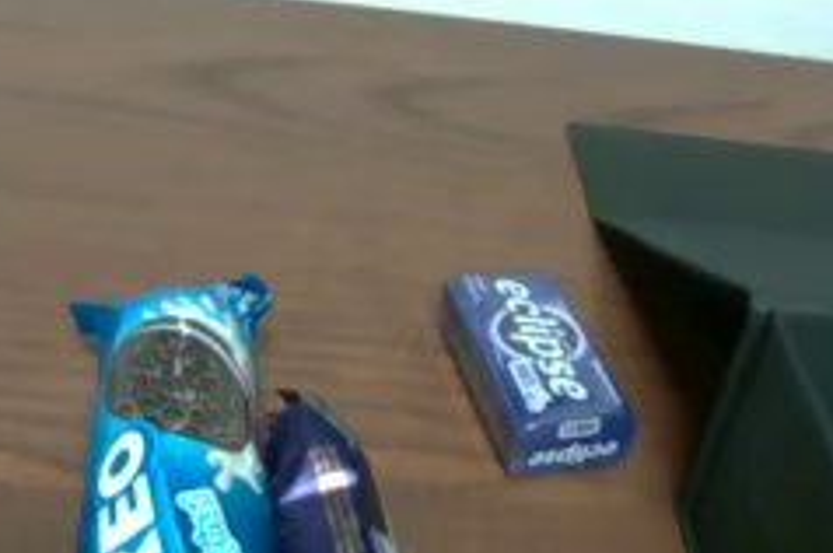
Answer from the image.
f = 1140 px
Planning a pinch grasp on the small blue gum pack @ column 540, row 379: how wide is it?
[a] 15.9 cm [b] 4.0 cm [c] 8.0 cm
b
